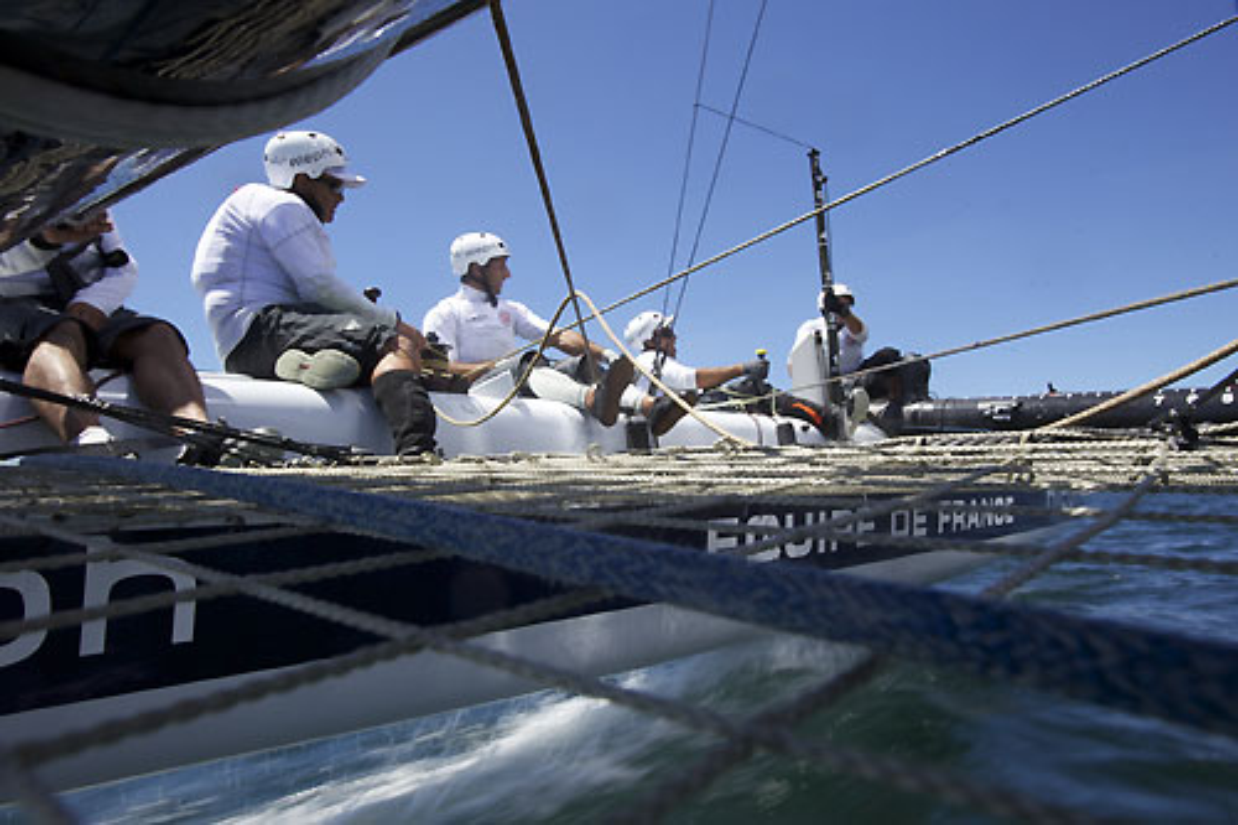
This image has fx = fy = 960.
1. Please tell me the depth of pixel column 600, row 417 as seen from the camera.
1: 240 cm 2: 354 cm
2
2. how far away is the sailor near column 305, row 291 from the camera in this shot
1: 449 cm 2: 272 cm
2
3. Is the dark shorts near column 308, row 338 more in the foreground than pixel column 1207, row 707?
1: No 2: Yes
1
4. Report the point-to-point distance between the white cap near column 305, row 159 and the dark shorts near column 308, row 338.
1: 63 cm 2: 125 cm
1
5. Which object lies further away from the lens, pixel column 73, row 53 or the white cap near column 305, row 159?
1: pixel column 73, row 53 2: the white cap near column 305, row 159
2
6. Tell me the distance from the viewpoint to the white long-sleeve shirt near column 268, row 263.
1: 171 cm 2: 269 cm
2
